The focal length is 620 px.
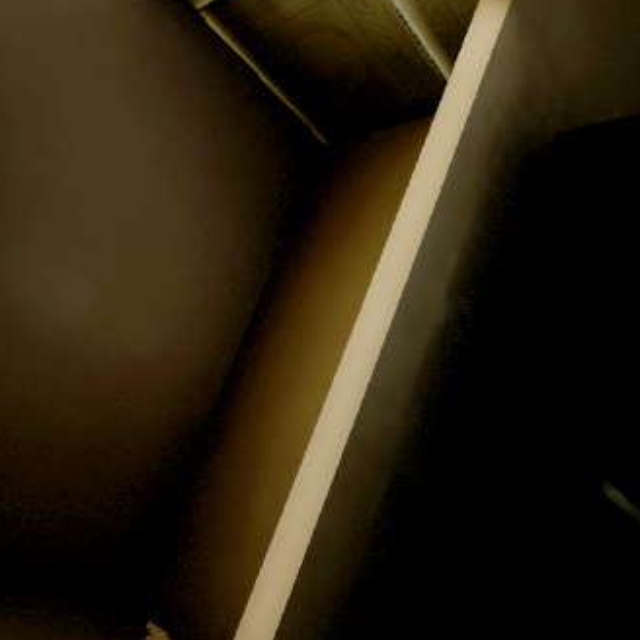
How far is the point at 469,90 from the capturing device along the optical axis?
1438 millimetres

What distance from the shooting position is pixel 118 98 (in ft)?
10.4

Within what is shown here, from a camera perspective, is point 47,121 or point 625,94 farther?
point 47,121

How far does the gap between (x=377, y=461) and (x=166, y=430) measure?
221 cm

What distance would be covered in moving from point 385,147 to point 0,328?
2.01 m

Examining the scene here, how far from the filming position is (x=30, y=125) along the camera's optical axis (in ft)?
9.56

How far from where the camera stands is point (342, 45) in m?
3.20

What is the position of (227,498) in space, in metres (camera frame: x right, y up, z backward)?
(-0.43, -0.86, -2.91)

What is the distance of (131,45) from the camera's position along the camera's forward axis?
127 inches

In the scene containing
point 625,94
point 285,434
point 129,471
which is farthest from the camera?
point 129,471

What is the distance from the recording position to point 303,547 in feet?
3.58

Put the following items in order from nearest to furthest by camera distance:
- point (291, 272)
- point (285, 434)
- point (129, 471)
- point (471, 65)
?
point (471, 65), point (285, 434), point (129, 471), point (291, 272)

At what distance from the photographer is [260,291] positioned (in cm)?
361

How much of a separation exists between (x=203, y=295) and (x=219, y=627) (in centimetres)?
165

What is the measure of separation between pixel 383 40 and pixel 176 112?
1036 mm

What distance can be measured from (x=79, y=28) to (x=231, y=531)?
7.36 ft

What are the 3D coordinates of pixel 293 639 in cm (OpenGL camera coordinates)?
(-5, -58, -106)

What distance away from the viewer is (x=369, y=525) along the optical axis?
1187 millimetres

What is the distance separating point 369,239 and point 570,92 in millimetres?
1536

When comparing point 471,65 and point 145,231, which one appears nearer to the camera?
point 471,65

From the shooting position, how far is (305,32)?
127 inches

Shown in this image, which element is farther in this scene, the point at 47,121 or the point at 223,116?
the point at 223,116

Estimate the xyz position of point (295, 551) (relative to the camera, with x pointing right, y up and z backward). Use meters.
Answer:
(-0.04, -0.43, -1.10)
